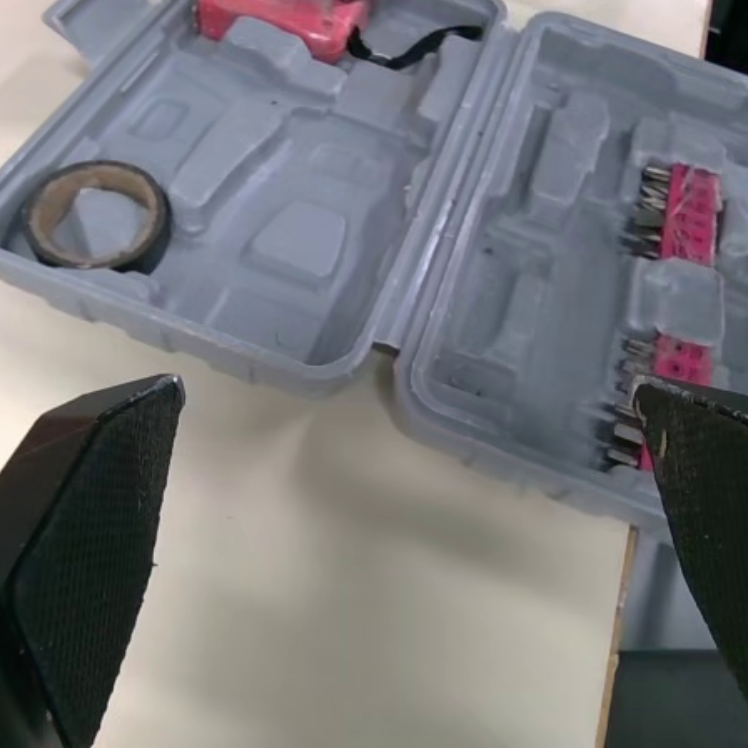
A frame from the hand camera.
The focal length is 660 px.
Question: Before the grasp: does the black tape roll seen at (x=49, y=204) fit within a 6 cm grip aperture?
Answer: yes

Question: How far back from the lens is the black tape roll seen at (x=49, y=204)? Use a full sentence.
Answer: The z-distance from the camera to the black tape roll seen at (x=49, y=204) is 20.1 cm.

